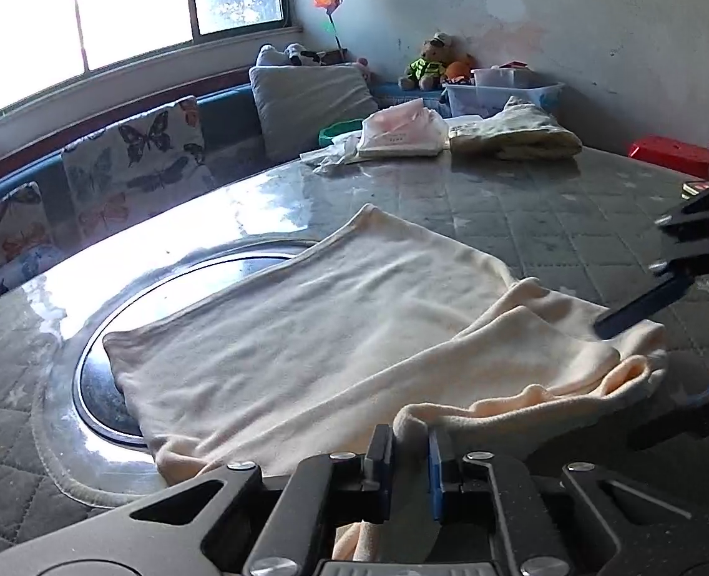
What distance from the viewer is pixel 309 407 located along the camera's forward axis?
0.263 metres

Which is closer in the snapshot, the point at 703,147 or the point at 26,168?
the point at 703,147

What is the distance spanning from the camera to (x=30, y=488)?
231 mm

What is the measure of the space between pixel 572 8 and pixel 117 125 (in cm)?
184.7

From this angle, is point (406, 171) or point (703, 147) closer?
point (406, 171)

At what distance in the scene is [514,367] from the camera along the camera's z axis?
0.801ft

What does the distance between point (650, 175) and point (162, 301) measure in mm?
615

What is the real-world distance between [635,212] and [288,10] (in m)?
2.998

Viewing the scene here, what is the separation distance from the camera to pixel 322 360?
0.985 feet

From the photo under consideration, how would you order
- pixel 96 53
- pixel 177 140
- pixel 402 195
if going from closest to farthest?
pixel 402 195 → pixel 177 140 → pixel 96 53

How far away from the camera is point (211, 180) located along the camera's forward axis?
73.76 inches

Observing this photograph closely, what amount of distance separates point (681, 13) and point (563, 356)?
168.2cm

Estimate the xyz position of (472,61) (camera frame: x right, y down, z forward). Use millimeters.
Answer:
(513, -1062, 1922)

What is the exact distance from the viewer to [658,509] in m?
0.069

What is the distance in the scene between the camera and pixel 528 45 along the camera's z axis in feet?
5.478

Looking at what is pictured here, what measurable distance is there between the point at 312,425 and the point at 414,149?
20.51 inches

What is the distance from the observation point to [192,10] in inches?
93.85

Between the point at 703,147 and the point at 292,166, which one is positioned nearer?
the point at 292,166

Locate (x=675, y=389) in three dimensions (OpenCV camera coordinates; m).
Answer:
(0.189, 0.058, 0.222)

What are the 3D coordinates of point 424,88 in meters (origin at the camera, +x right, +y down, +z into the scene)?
(0.305, -0.948, 2.034)

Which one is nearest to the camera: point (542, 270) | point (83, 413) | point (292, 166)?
point (83, 413)

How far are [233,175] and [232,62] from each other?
1.065 metres

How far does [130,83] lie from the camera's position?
221.9cm
